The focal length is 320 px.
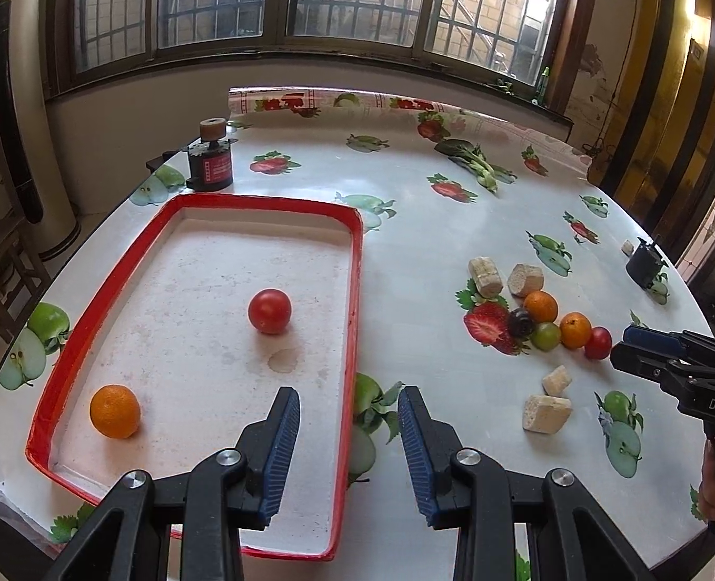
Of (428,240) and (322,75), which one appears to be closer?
(428,240)

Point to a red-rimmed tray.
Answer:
(269,202)

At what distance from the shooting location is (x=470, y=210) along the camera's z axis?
42.6 centimetres

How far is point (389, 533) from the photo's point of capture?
0.484 feet

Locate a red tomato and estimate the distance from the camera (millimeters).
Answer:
(269, 312), 220 millimeters

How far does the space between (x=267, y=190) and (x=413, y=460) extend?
0.374 metres

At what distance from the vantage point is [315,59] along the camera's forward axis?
1101mm

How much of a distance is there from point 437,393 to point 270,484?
16.9 centimetres

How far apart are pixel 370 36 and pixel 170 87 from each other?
96.5 centimetres

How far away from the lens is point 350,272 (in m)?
0.292

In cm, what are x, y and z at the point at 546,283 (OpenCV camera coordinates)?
(22.5, -1.2, 34.0)

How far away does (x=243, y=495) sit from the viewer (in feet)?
0.224

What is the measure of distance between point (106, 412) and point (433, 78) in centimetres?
147.2

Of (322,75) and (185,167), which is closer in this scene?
(185,167)

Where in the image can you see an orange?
(115,412)

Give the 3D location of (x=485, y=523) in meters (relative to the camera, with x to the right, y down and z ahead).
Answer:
(0.029, 0.050, 0.053)

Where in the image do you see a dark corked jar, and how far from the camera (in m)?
[211,164], 0.355 m

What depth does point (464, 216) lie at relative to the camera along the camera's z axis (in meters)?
0.411

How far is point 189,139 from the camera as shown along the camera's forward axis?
1319mm

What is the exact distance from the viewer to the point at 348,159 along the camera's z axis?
493 millimetres

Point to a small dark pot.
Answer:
(646, 267)

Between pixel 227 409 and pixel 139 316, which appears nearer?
pixel 227 409
